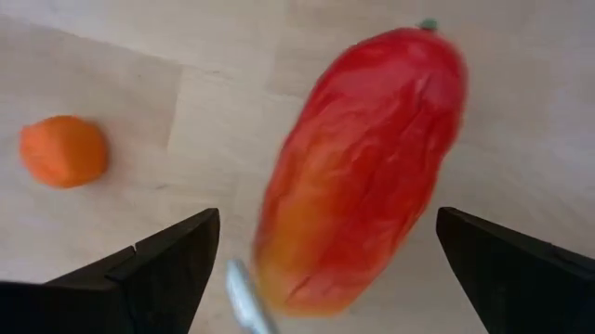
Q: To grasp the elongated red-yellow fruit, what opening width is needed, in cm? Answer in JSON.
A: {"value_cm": 4.8}
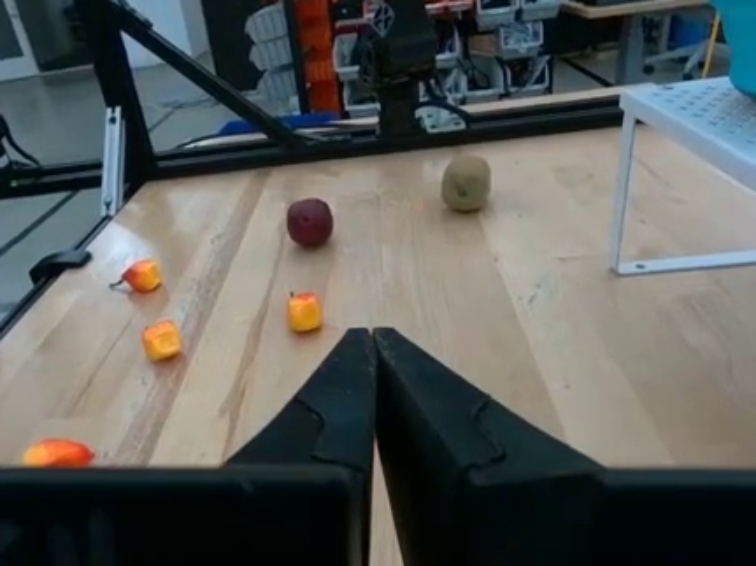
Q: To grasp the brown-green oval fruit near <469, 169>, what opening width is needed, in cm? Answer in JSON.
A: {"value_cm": 4.5}
